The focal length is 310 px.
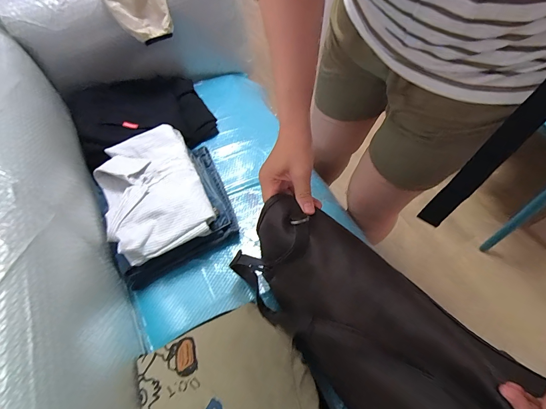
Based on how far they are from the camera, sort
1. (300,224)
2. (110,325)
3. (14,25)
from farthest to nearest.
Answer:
1. (14,25)
2. (110,325)
3. (300,224)

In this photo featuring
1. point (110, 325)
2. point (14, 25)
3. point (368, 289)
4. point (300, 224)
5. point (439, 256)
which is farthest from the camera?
point (439, 256)

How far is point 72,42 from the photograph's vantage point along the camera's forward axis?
63.8 centimetres

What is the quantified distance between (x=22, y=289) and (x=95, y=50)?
23.36 inches

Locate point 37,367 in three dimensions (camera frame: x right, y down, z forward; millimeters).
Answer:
(-219, 152, 268)

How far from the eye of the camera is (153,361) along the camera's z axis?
18.52 inches

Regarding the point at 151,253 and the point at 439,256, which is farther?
the point at 439,256

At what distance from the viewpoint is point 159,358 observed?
1.560 feet

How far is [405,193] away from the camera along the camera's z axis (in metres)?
0.62

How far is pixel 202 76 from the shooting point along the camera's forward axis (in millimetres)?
866

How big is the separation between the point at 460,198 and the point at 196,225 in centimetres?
40.8

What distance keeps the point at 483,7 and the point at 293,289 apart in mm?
368

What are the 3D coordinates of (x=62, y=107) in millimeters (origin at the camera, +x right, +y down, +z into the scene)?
(-473, -217, 654)

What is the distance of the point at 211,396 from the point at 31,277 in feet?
0.95

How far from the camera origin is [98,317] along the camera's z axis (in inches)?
18.51

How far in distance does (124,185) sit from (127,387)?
1.204ft

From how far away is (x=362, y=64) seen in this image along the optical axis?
50.6 centimetres

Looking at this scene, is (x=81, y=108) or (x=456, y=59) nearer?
(x=456, y=59)

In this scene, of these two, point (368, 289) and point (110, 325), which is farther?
point (110, 325)

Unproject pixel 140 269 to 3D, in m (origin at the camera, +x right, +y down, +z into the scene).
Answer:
(-0.249, 0.123, 0.555)

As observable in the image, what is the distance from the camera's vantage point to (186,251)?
22.92 inches

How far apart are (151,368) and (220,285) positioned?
0.587ft

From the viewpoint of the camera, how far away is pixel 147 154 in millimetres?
638
